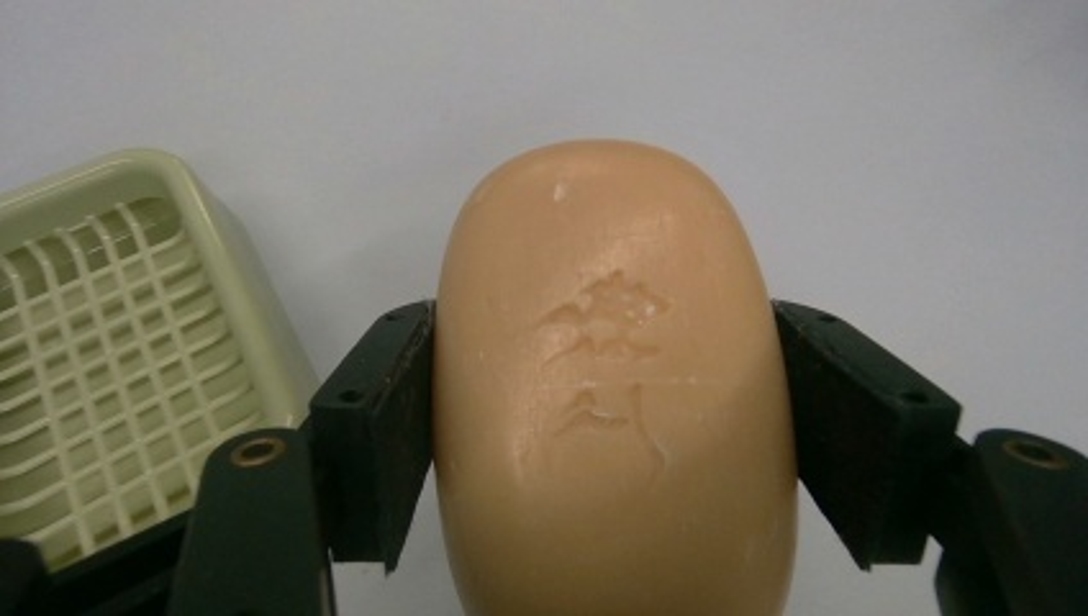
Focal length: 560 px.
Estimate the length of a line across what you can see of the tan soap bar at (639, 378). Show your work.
True span ~ 5.2 cm
Edge pixels: (434, 378), (783, 378)
Apparent span = 783 - 434 = 349 px
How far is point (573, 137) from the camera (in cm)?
21.7
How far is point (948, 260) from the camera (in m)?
0.196
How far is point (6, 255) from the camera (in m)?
0.166
